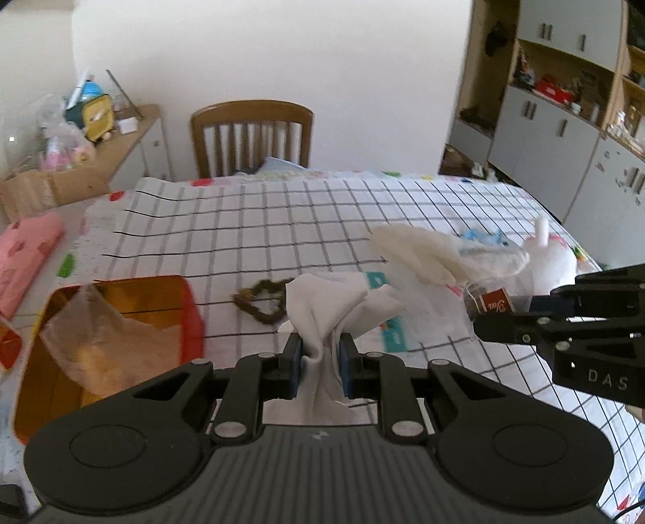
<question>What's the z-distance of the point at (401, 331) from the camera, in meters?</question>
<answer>Maybe 0.301 meters.</answer>
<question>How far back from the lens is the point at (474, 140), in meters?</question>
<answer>It's 2.516 meters away.</answer>
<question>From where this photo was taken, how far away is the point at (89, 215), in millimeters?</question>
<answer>It's roughly 430 millimeters from the lens.</answer>
